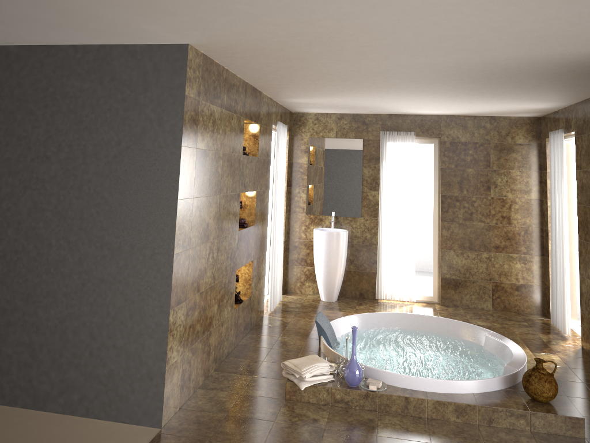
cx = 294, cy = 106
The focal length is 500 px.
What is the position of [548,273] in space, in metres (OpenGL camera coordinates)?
(3.13, -2.05, -6.14)

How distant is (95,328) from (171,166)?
118cm

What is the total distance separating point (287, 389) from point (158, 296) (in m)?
1.23

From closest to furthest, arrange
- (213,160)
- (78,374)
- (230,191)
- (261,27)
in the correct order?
1. (261,27)
2. (78,374)
3. (213,160)
4. (230,191)

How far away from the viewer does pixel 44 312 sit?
11.2 ft

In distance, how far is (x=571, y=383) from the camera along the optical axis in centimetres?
414

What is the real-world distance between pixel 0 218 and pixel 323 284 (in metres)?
4.07

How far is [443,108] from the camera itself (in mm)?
6130

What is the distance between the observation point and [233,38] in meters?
3.29

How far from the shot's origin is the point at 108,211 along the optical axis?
134 inches

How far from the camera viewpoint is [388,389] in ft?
11.7

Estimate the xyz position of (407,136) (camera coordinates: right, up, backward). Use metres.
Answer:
(1.55, -0.41, -6.84)

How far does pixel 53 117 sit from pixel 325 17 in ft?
7.09

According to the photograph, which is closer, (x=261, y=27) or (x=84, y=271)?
(x=261, y=27)

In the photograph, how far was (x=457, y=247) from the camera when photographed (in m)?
6.54

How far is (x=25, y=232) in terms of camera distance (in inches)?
138

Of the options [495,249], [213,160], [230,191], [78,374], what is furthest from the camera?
[495,249]

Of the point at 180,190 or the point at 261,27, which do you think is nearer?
the point at 261,27

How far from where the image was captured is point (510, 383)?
3725mm

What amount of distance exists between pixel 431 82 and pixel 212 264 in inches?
97.2

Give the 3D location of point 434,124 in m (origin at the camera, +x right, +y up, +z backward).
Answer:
(1.91, -0.24, -6.81)

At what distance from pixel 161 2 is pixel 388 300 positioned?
5.44m

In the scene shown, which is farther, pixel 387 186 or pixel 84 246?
pixel 387 186
